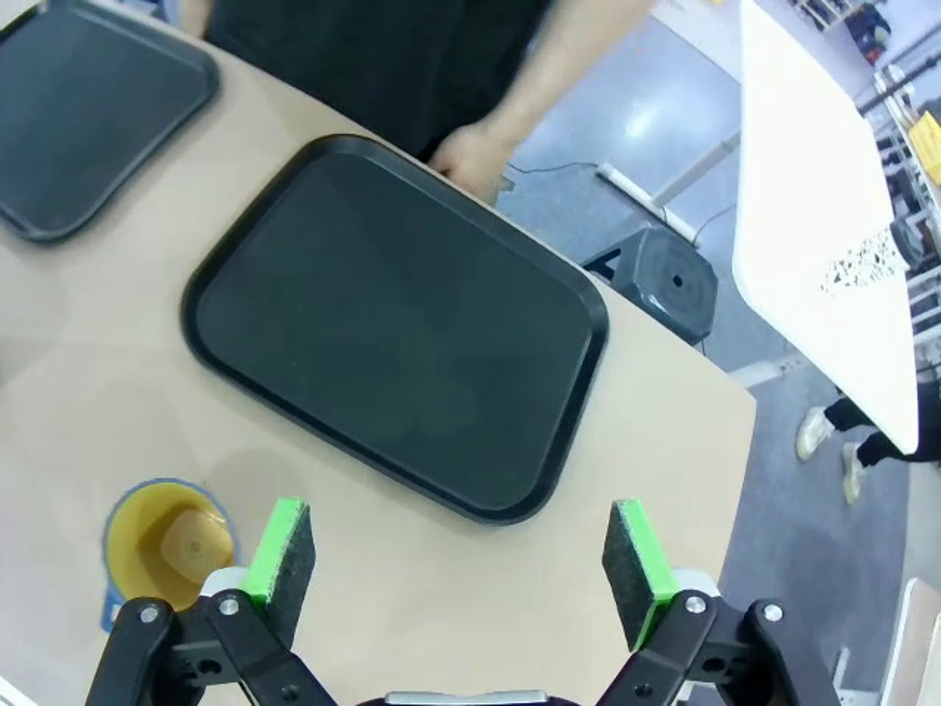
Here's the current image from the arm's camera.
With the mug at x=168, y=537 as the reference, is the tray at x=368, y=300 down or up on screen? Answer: up
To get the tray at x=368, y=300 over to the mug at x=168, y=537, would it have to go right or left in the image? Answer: left
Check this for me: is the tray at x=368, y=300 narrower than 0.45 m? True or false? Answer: true
